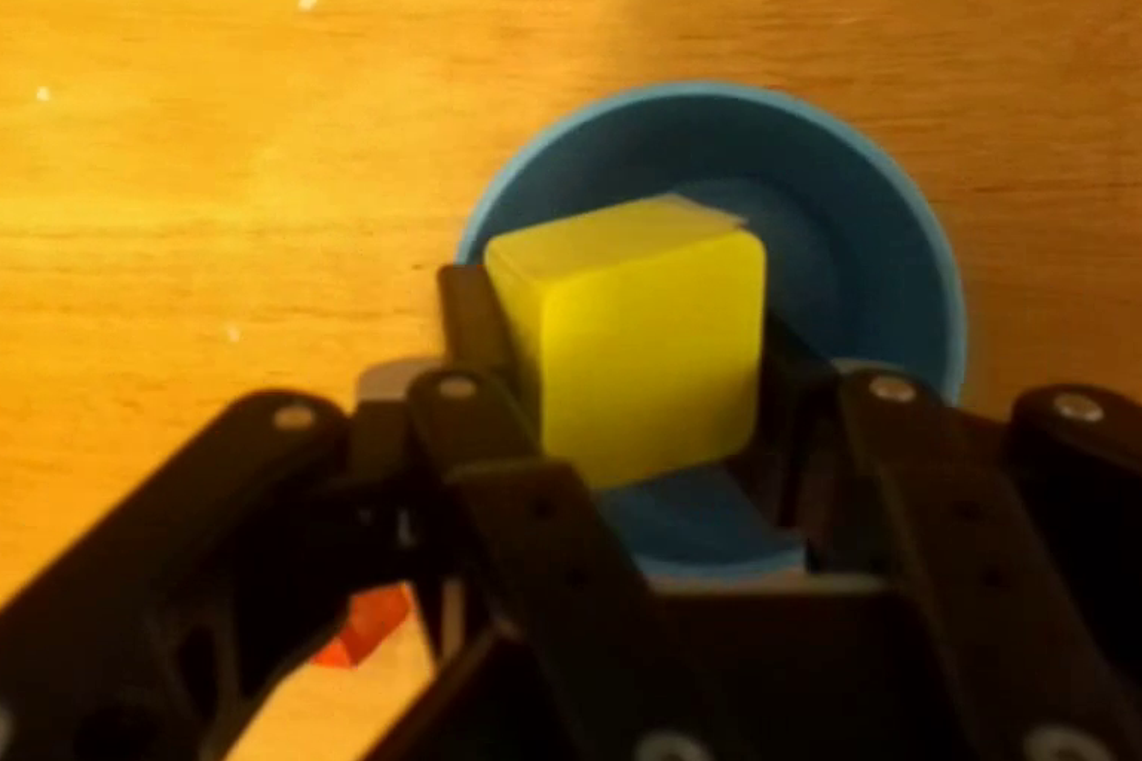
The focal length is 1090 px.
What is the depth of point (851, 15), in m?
0.25
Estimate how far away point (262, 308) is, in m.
0.30
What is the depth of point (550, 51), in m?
0.28
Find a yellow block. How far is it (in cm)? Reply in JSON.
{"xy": [625, 284], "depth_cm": 14.0}
